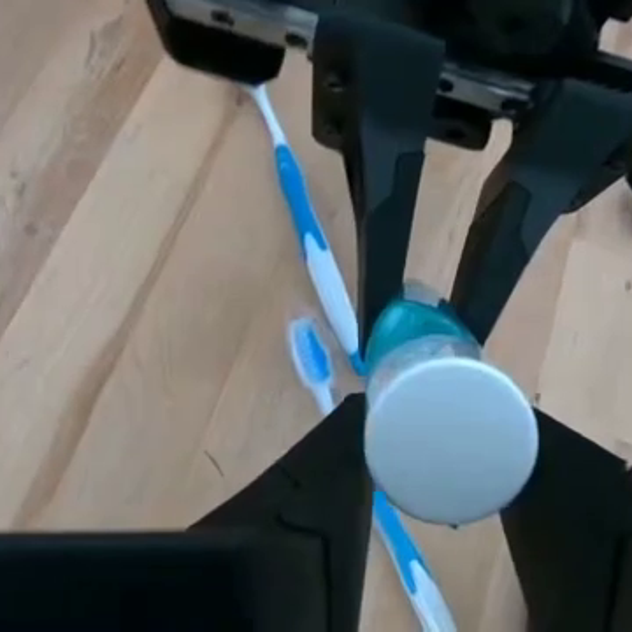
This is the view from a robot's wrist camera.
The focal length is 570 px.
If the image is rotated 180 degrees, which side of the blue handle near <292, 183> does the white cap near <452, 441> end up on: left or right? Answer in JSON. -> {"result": "left"}
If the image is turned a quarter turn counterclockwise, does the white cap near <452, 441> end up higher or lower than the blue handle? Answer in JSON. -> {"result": "higher"}
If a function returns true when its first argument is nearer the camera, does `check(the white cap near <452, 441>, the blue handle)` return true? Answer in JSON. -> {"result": "yes"}
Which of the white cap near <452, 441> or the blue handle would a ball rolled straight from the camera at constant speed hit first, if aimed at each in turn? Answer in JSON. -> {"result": "the white cap"}
